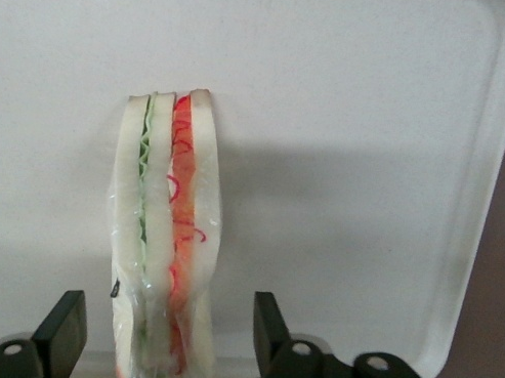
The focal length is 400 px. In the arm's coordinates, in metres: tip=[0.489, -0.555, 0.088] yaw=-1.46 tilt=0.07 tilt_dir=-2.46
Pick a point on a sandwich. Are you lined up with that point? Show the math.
Sandwich: at (166, 265)
Going straight down, the gripper lands at: (172, 305)
Gap right in the image ≈ -0.003 m
Gap up in the image ≈ 0.013 m
Image right, in the arm's axes = (cos(yaw), sin(yaw)) = (cos(-1.46), sin(-1.46)) = (0.111, -0.994)
Image up, in the arm's axes = (-sin(yaw), cos(yaw)) = (0.994, 0.111)
Move = gap right * image right + gap up * image up = -0.003 * (0.111, -0.994) + 0.013 * (0.994, 0.111) = (0.013, 0.004) m
New position = tip + move = (0.489, -0.555) + (0.013, 0.004) = (0.502, -0.551) m
Distance to move = sqrt(0.013^2 + 0.004^2) = 0.014 m
Lined up (within 0.02 m)? 0.014 < 0.02, so yes
